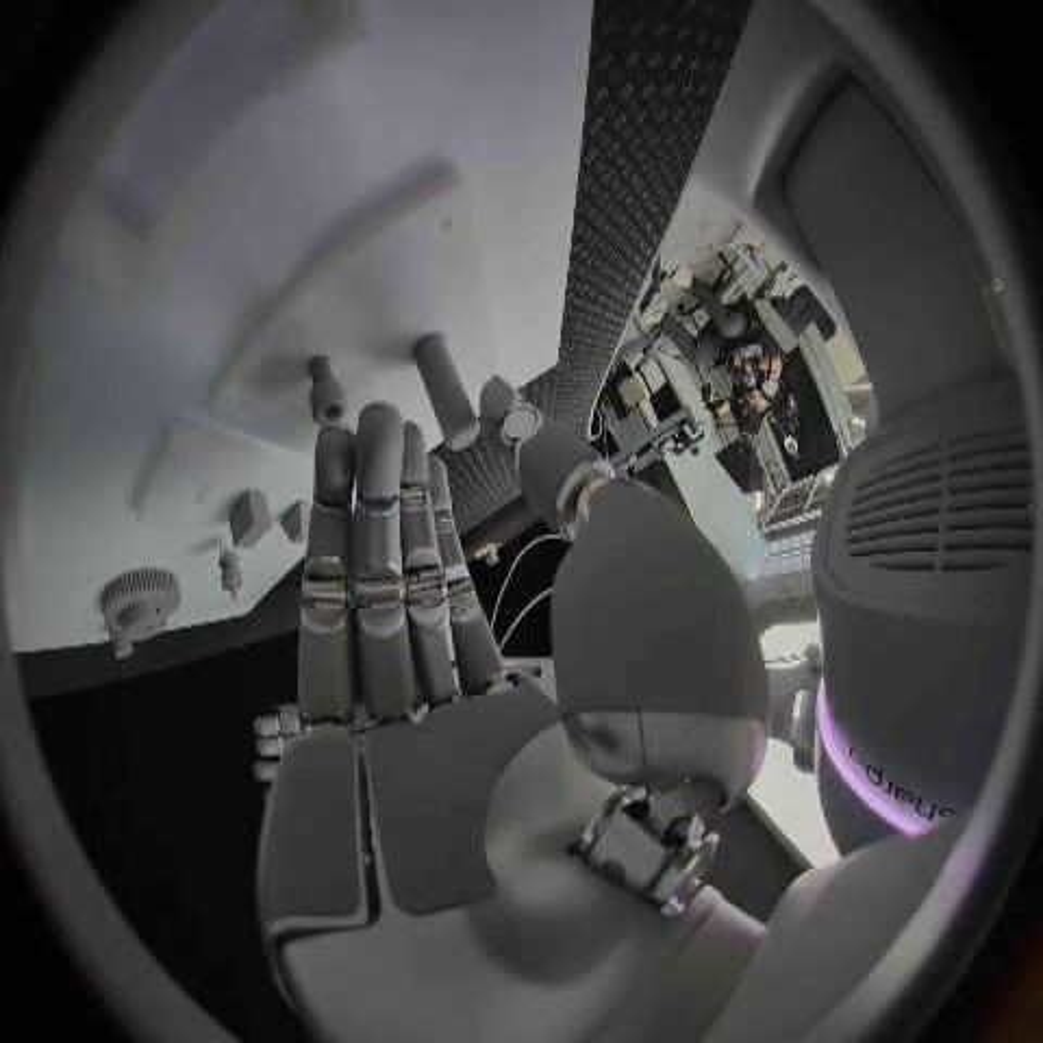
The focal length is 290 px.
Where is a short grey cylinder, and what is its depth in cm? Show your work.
Position in the image: (457, 422)
Edge pixels: (427, 338), (466, 444)
Apparent size = √((466 - 427)² + (444 - 338)²) = 113 px
Actual size ≈ 4.5 cm
Distance = focal length · actual size / apparent size = 290 · 4.5 / 113 = 11.5 cm
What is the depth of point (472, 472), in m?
0.346
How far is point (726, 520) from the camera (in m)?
2.899
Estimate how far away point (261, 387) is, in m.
0.083
